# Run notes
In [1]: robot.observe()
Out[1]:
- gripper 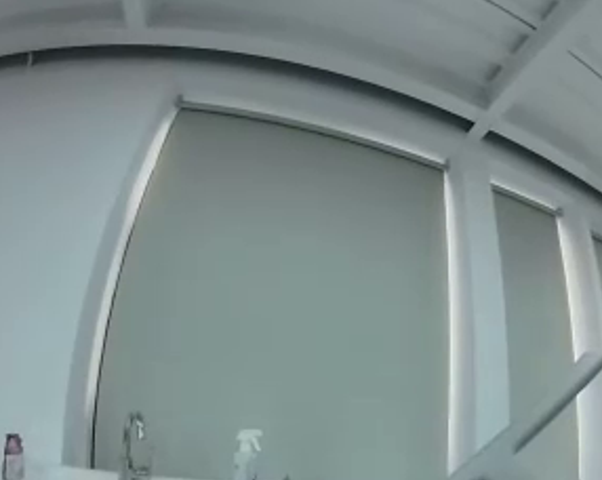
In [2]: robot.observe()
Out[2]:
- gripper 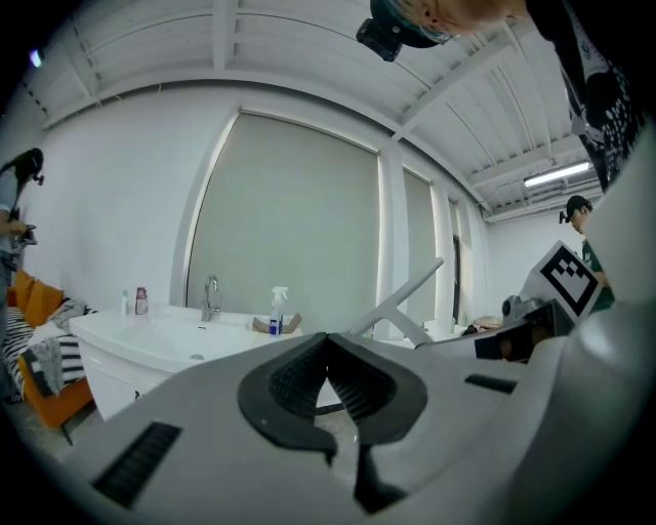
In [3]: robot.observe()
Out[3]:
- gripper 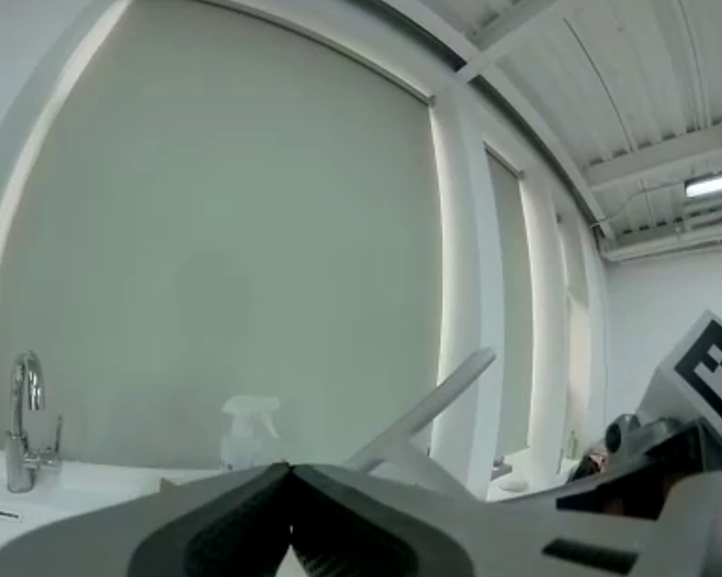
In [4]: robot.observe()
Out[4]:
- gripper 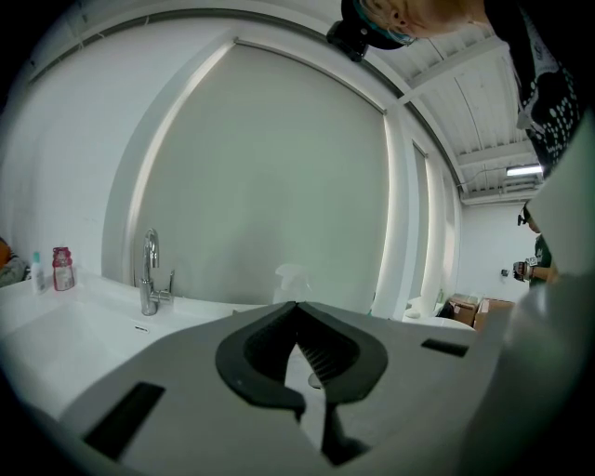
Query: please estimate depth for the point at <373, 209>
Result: 0.96 metres
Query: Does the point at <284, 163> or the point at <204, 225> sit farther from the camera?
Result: The point at <284, 163>
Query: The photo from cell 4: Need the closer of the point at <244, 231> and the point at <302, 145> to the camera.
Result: The point at <244, 231>
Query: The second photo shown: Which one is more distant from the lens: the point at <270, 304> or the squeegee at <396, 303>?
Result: The point at <270, 304>
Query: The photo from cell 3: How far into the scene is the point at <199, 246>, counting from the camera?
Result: 0.70 metres
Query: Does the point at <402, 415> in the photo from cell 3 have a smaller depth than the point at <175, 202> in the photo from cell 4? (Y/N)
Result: N
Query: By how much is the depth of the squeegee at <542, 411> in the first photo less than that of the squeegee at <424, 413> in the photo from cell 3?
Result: 0.06 metres
